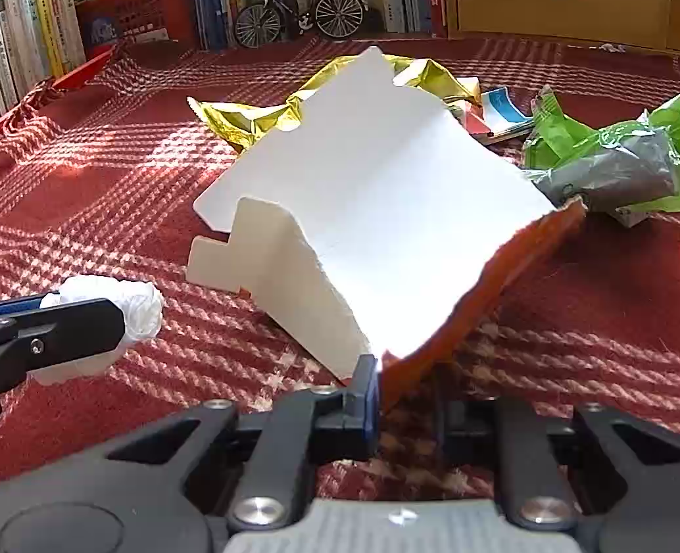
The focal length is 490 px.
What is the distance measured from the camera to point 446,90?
0.256 metres

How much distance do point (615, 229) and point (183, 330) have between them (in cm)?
21.3

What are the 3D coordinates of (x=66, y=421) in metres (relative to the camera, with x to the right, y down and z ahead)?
(-0.124, 0.065, 0.187)

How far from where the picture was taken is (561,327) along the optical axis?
17.9cm

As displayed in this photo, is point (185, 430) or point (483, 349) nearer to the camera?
point (185, 430)

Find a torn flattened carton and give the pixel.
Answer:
[377, 202]

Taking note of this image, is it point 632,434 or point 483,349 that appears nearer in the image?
point 632,434

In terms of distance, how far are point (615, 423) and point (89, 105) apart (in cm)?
61.0

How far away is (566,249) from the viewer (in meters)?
0.210

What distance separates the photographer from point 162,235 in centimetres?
27.6

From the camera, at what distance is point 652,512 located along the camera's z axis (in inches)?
1.92

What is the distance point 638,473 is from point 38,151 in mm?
567

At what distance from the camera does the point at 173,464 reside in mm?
69

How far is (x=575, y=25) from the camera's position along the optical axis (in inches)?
17.20

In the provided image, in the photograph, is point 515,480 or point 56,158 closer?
point 515,480

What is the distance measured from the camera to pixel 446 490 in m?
0.141

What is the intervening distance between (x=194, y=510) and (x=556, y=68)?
44.9 cm

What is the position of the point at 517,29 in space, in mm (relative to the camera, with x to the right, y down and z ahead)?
(191, -275, 469)
